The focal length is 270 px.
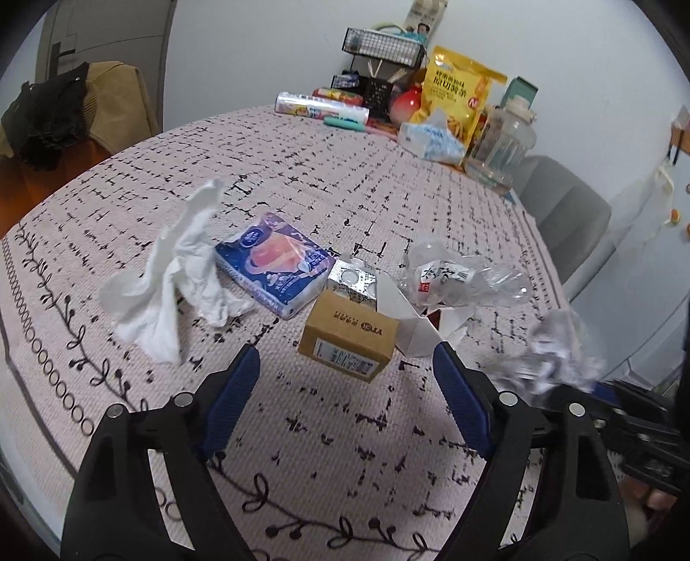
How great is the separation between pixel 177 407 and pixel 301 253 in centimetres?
12.4

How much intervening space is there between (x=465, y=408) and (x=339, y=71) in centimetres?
113.3

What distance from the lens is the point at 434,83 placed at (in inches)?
20.49

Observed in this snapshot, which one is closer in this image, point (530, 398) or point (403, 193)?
point (530, 398)

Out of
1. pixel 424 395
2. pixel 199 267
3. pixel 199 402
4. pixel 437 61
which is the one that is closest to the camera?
pixel 199 402

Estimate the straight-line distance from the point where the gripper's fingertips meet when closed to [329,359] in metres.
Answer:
0.015

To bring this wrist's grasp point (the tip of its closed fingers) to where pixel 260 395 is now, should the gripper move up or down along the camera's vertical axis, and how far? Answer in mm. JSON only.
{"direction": "down", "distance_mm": 27}

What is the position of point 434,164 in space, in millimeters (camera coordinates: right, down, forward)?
(183, -227, 483)

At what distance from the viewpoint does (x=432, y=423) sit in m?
0.134

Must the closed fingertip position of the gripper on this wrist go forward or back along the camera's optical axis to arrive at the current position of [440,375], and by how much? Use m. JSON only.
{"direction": "back", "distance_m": 0.026}

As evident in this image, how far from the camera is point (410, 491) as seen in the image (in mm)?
102

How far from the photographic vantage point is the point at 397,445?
0.120m

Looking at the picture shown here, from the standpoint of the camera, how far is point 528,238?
0.381 metres

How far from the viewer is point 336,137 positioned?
427 millimetres

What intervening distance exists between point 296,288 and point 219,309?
0.155ft

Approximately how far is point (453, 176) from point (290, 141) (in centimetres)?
31.4

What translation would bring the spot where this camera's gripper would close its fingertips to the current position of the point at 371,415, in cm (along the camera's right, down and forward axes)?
(1.5, 4.1, 0.0)

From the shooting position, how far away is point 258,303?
0.162m

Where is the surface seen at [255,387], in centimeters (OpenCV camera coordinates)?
(-4.7, 5.8, 12.6)

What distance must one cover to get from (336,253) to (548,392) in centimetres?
18.2

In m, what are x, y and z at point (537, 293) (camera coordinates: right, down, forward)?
(0.240, 0.021, 0.267)

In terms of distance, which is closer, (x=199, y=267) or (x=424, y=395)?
(x=199, y=267)

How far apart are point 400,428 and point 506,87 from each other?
104.7 centimetres

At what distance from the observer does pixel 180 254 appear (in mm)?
118

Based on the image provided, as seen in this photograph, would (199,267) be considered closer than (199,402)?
No

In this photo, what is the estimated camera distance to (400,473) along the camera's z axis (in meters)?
0.109

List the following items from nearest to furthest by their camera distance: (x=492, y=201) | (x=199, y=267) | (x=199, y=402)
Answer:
(x=199, y=402), (x=199, y=267), (x=492, y=201)
